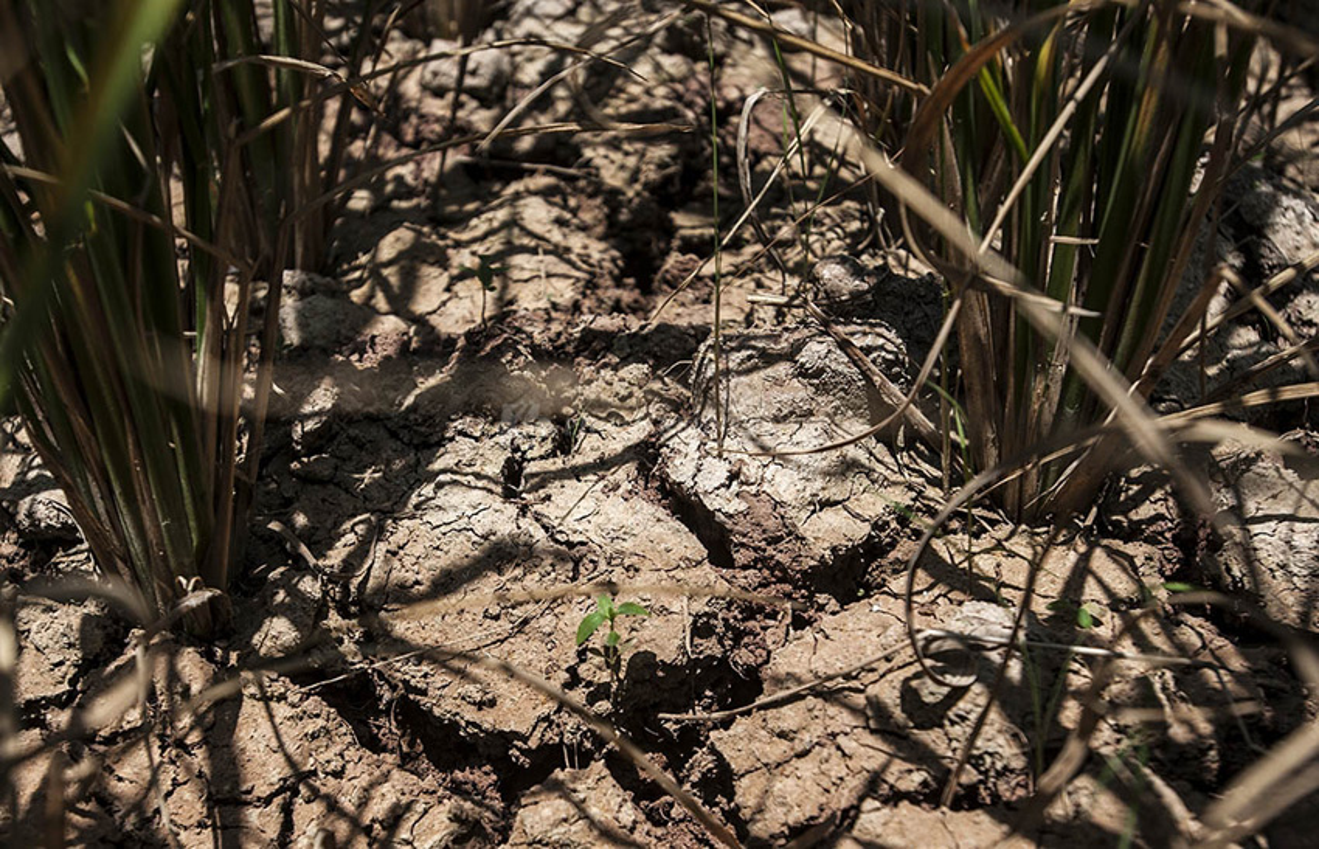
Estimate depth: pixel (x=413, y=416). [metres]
0.631
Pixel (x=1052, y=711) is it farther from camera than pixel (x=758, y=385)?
Nope
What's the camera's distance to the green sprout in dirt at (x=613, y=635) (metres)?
0.531
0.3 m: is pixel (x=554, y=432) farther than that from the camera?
Yep
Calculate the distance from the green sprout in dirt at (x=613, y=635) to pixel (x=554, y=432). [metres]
0.123
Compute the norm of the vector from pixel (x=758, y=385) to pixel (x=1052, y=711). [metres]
0.182
